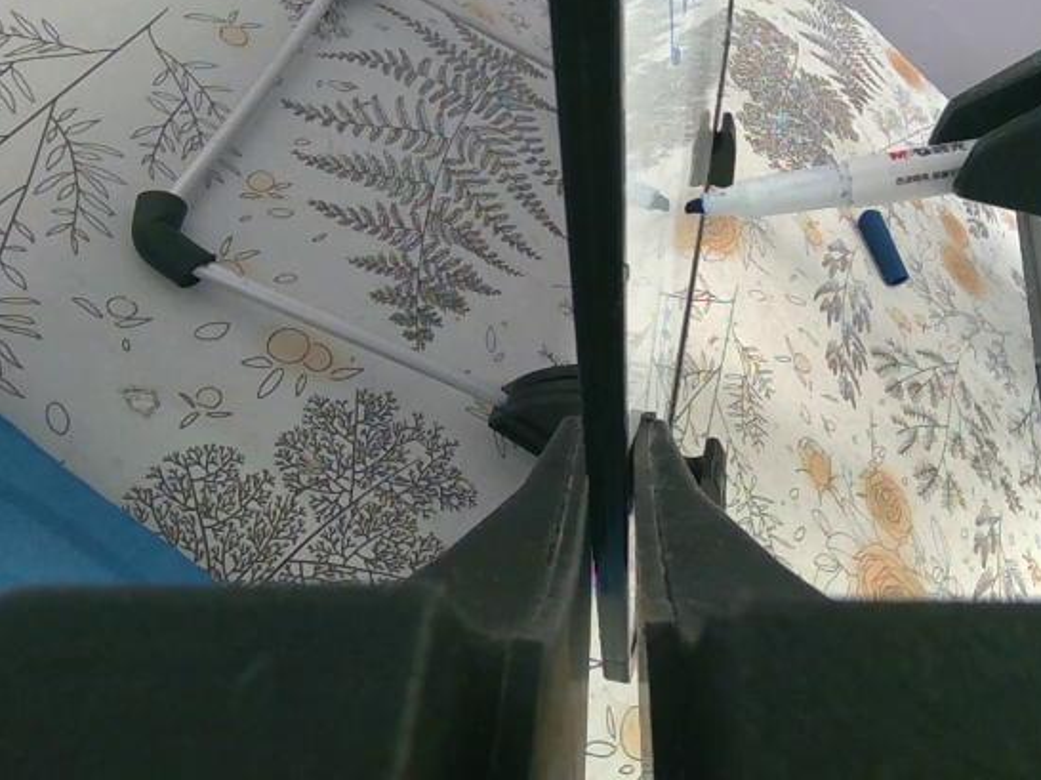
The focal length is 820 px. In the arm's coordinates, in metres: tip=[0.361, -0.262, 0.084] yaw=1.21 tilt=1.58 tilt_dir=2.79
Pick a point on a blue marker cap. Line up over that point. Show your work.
Blue marker cap: at (874, 225)
Where the gripper would land: (442, 581)
Offset right in the picture ≈ 0.207 m
Offset up in the picture ≈ 0.246 m
Picture right, in the arm's axes = (cos(yaw), sin(yaw)) = (cos(1.21), sin(1.21)) = (0.353, 0.936)
Picture up, in the arm's axes = (-sin(yaw), cos(yaw)) = (-0.936, 0.353)
Move = offset right × picture right + offset up × picture up = 0.207 × (0.353, 0.936) + 0.246 × (-0.936, 0.353) = (-0.157, 0.281) m
Target = tip + move = (0.361, -0.262) + (-0.157, 0.281) = (0.204, 0.019) m
Distance to move = √((-0.157)² + 0.281²) = 0.322 m
Lined up already (within 0.02 m)? 0.322 ≥ 0.02, so no
